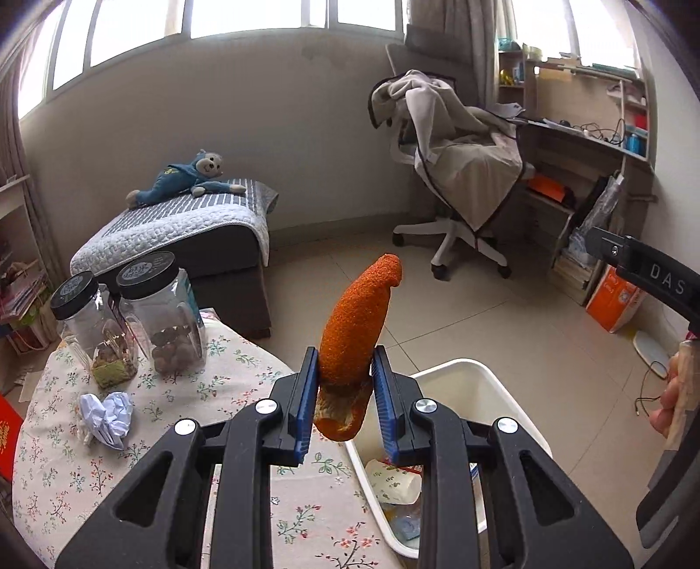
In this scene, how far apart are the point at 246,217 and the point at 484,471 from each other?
0.598 metres

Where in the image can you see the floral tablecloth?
(65, 464)

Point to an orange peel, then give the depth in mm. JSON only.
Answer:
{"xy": [357, 326], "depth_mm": 109}

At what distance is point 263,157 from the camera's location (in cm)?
100.2

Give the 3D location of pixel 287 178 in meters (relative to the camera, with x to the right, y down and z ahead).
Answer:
(-0.250, -0.489, 1.095)

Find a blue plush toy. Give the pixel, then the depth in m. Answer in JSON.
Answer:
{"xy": [188, 177], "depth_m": 0.714}

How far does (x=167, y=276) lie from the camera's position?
277 millimetres

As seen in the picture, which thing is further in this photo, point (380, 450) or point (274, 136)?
point (274, 136)

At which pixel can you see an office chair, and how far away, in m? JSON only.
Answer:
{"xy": [455, 174], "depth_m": 0.721}

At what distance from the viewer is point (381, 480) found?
12.96 inches

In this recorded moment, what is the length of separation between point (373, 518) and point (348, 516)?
0.024 m

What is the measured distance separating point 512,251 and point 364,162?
35.40 inches

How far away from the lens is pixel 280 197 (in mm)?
1128

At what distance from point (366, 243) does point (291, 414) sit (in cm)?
121.5

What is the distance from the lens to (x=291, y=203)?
3.812ft

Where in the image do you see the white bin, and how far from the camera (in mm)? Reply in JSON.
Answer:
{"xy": [476, 385], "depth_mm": 342}

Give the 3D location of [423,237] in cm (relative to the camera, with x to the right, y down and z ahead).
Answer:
(39.4, -26.2, 129.6)

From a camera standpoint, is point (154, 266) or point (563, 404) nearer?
point (154, 266)

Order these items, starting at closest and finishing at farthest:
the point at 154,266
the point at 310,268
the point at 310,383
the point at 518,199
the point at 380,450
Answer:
1. the point at 310,383
2. the point at 154,266
3. the point at 380,450
4. the point at 310,268
5. the point at 518,199

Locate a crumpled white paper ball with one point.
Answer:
(107, 415)

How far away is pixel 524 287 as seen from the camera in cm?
96.0

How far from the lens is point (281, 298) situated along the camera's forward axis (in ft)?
3.003

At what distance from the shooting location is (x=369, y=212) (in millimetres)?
1332
